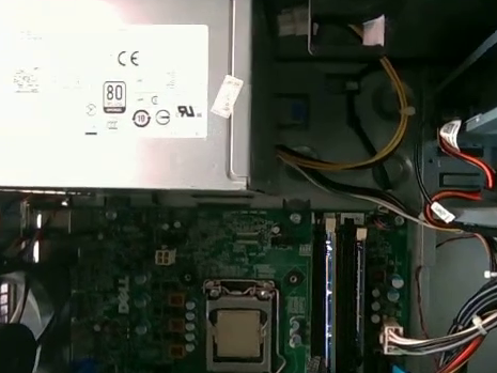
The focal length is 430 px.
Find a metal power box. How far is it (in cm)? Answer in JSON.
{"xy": [96, 89], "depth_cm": 15.8}
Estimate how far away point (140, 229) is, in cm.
30.1
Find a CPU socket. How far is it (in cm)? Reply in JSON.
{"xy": [241, 305], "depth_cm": 29.5}
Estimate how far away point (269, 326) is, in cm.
29.5
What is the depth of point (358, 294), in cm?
28.2
